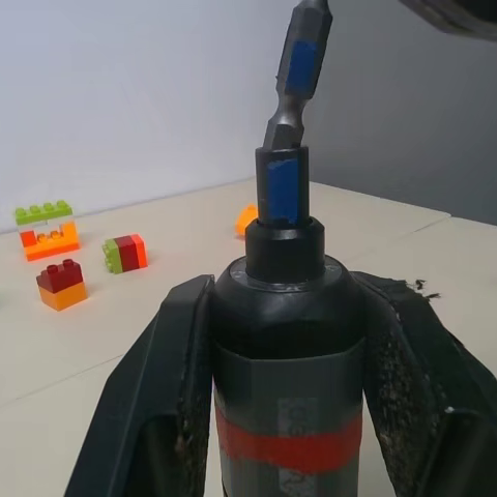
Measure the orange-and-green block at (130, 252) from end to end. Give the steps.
Real size ≈ 4.2 cm
Opposite edges: (105, 258), (145, 250)
Apparent size = sqrt((145 - 105)^2 + (258 - 250)^2) = 41 px
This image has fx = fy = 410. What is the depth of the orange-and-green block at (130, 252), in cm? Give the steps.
Distance from the camera = focal length * real size / apparent size = 410 * 4.2 / 41 = 42.0 cm
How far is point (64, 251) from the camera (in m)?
0.50
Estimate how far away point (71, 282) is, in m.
0.38
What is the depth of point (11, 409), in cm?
25.7
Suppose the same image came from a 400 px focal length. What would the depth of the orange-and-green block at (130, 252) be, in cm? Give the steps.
Distance from the camera = focal length * real size / apparent size = 400 * 4.2 / 41 = 41.0 cm
